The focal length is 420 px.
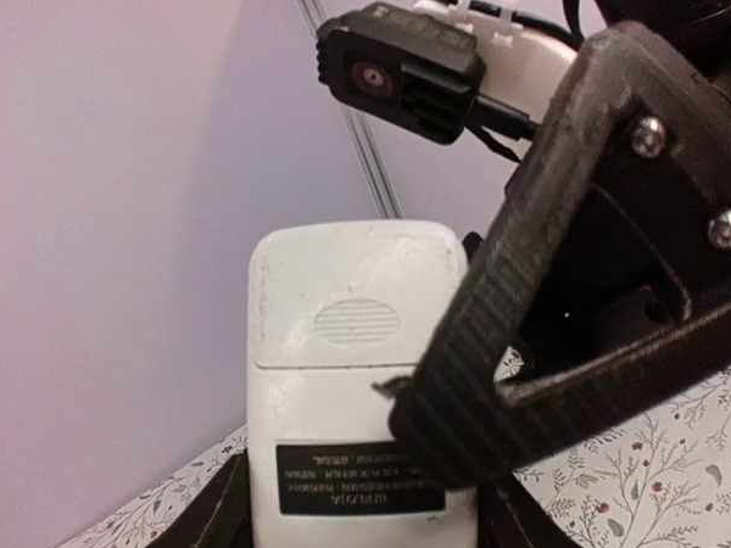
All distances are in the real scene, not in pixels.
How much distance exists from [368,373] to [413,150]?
747 mm

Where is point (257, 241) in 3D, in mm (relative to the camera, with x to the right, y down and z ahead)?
(-186, -55, 699)

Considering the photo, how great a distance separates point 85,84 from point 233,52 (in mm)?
273

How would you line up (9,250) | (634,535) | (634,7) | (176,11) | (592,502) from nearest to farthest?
(634,7)
(634,535)
(592,502)
(9,250)
(176,11)

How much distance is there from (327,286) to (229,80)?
0.70 meters

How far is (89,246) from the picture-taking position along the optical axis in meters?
0.52

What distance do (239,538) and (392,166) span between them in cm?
82.0

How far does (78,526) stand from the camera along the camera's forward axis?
47.3 cm

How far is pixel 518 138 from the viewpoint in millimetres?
127

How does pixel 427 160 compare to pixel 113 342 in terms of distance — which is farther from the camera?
pixel 427 160

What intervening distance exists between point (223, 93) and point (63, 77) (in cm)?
28.0

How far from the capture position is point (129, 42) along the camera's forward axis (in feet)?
1.75

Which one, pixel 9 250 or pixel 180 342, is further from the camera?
pixel 180 342

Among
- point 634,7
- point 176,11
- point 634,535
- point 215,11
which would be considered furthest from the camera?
point 215,11

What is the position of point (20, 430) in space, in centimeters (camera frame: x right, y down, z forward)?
(-50.9, 23.5, 43.7)

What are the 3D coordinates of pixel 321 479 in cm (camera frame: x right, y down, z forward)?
(-1.0, 4.4, 8.2)

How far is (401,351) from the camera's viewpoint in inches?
3.51

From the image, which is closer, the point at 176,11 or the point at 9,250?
the point at 9,250

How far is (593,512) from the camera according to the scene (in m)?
0.30

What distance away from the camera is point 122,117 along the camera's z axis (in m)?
0.54

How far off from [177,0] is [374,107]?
2.313 ft

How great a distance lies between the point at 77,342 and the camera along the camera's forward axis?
1.661ft

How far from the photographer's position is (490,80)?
4.72 inches
